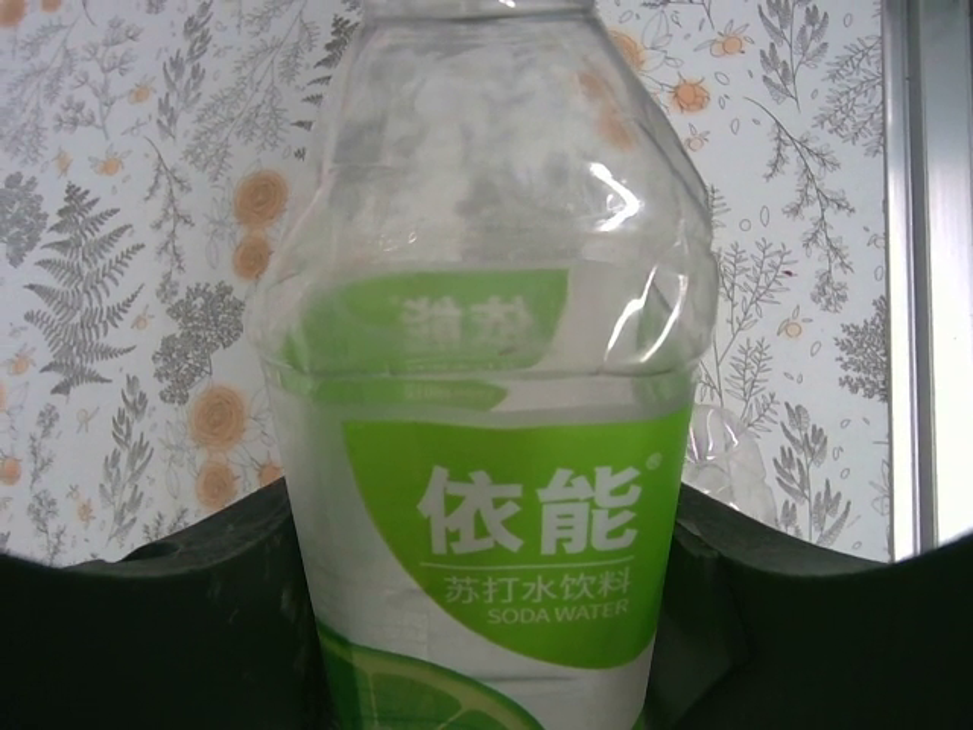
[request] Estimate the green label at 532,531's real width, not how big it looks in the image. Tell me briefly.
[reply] Maybe 3.6 centimetres.
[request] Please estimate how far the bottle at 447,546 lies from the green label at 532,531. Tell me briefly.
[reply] That's roughly 1.0 centimetres.
